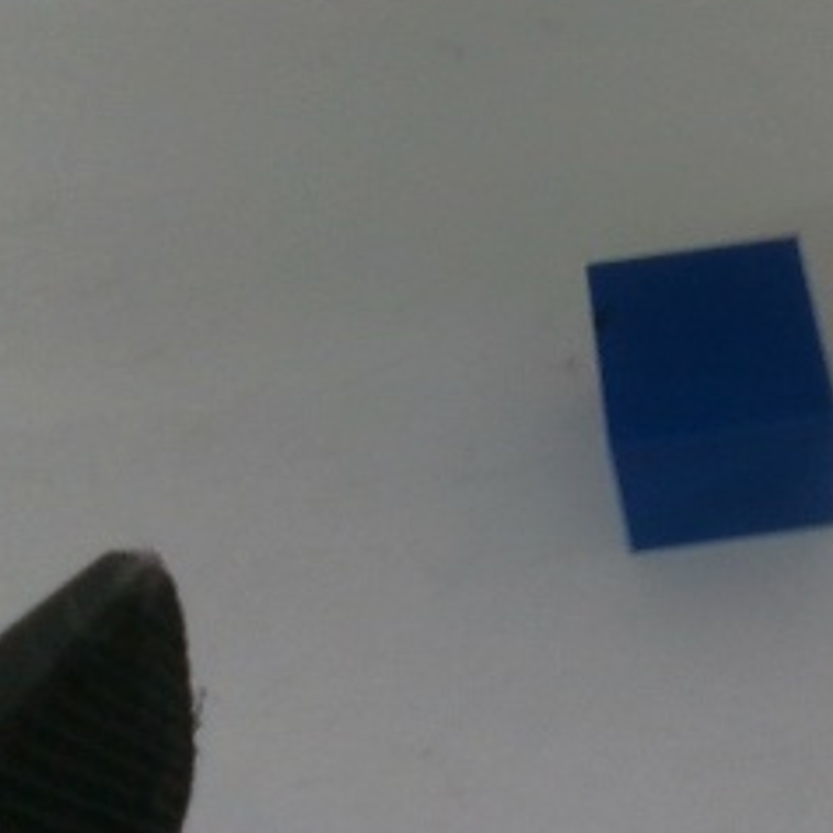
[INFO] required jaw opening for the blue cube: 5.0 cm
